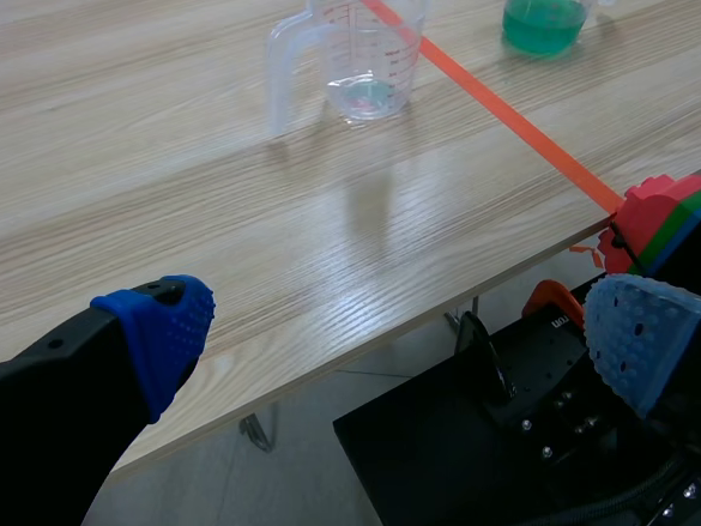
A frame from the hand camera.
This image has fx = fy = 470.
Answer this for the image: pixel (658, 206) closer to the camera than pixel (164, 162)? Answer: Yes
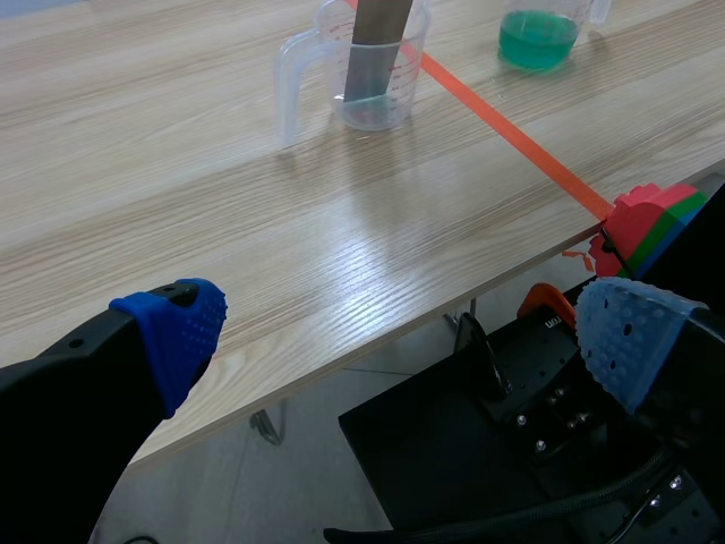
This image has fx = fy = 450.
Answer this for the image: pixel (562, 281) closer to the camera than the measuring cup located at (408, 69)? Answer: No
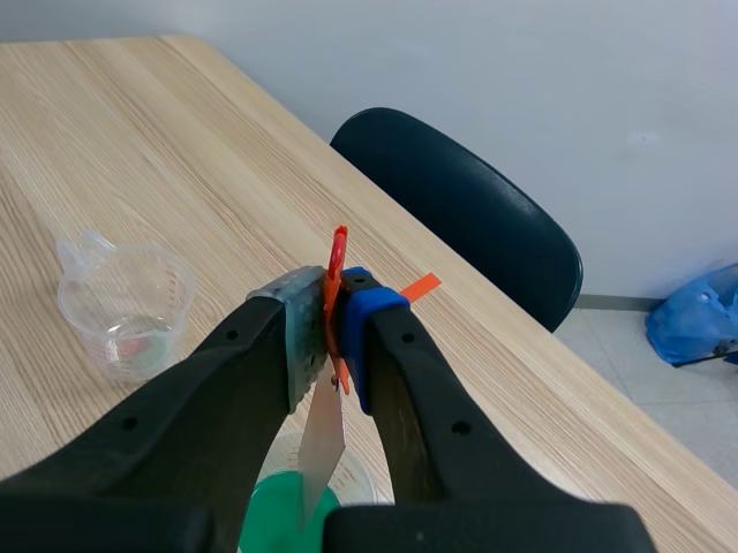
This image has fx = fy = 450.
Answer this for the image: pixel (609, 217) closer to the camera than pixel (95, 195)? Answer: No
